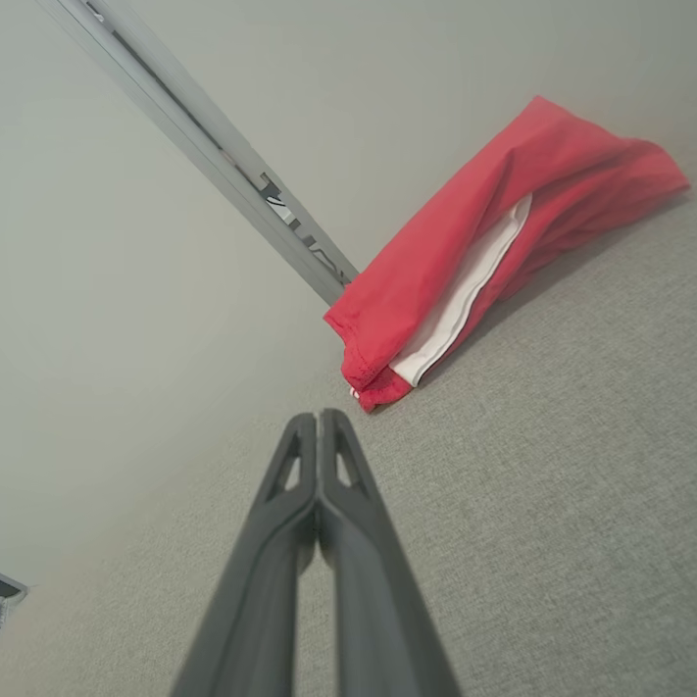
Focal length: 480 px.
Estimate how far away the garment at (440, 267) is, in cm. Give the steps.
Real size ≈ 21.6 cm
Edge pixels: (343, 339), (618, 137)
Size in pixels = √((618 - 343)² + (339 - 137)²) = 341 px
Depth = focal length · real size / size in pixels = 480 · 21.6 / 341 = 30.4 cm
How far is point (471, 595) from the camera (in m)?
0.19
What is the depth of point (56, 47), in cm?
58.2
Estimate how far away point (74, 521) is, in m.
0.99
